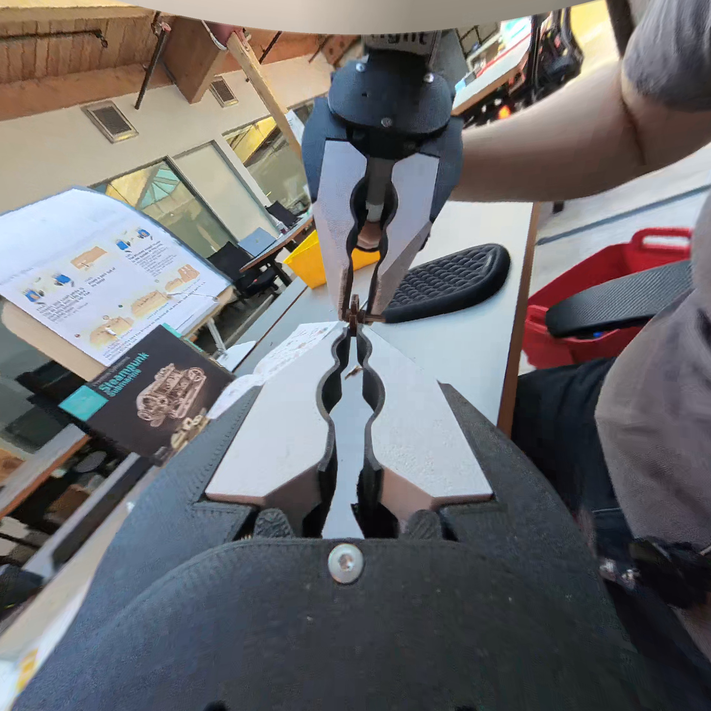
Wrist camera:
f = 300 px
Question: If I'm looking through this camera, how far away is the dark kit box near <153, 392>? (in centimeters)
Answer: 51.4

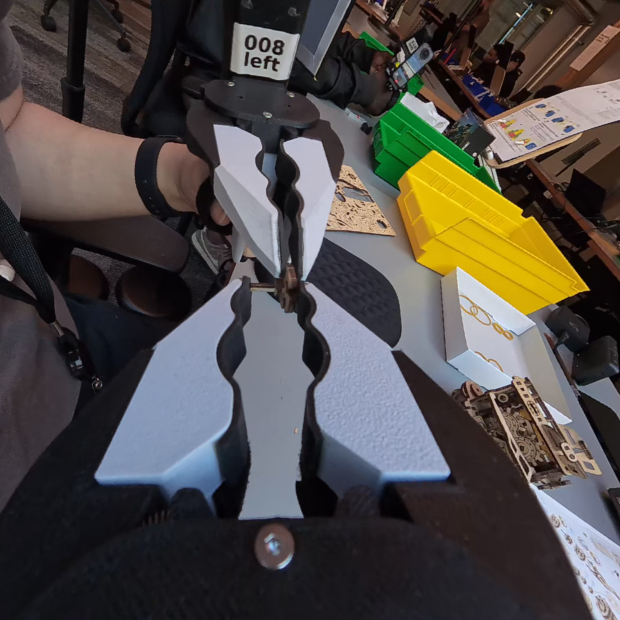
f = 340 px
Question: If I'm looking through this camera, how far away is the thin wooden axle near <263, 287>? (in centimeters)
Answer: 15.6

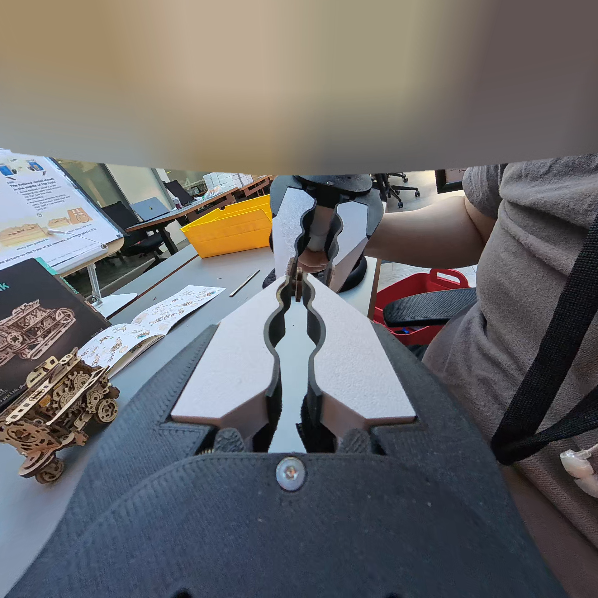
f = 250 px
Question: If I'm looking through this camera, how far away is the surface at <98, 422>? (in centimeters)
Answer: 28.2

